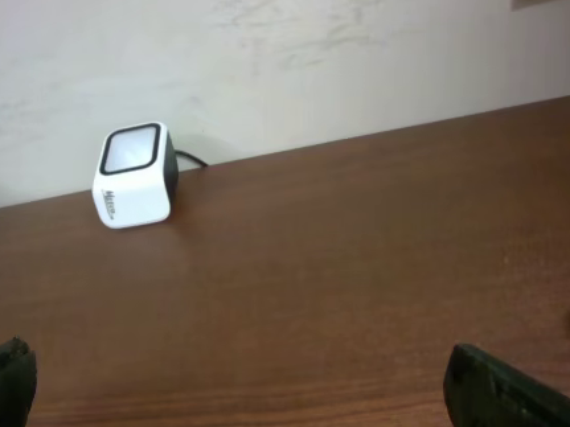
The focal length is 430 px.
- the point at (548, 366) distance to camera: 27.9cm.
- range to the point at (407, 350): 30.2cm.
- the point at (311, 83) distance from viewpoint: 58.4cm.
